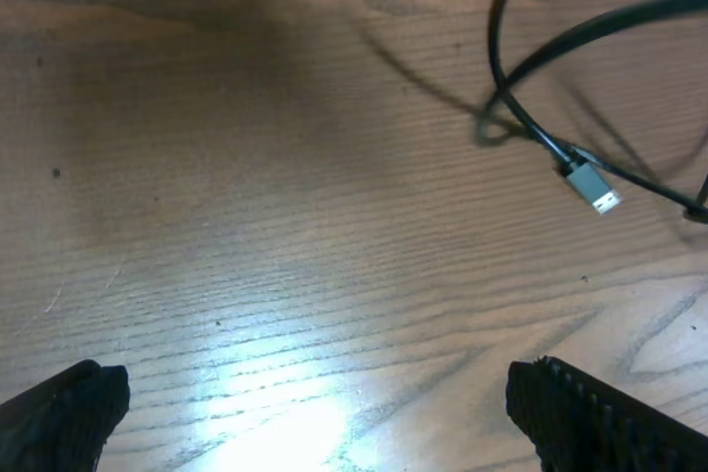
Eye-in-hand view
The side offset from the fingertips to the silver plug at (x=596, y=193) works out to 16.3 centimeters to the right.
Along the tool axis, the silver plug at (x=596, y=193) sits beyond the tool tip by 16.6 centimeters.
